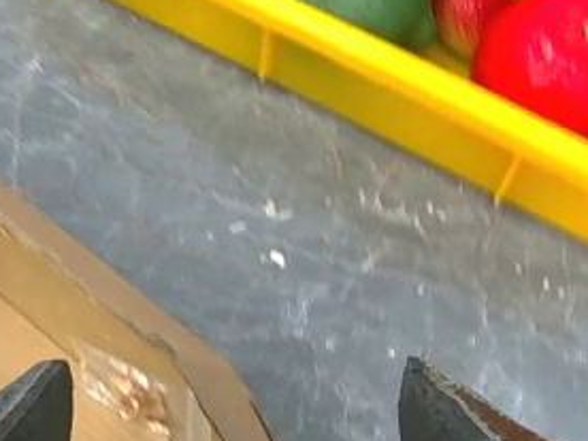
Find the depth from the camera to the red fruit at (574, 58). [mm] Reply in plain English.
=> It's 345mm away.
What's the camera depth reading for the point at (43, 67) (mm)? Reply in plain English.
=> Approximately 413mm.
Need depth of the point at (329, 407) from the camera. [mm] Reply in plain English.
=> The depth is 330mm.
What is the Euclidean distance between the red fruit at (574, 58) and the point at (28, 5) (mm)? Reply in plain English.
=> It comes to 269mm.
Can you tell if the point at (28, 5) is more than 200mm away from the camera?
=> Yes
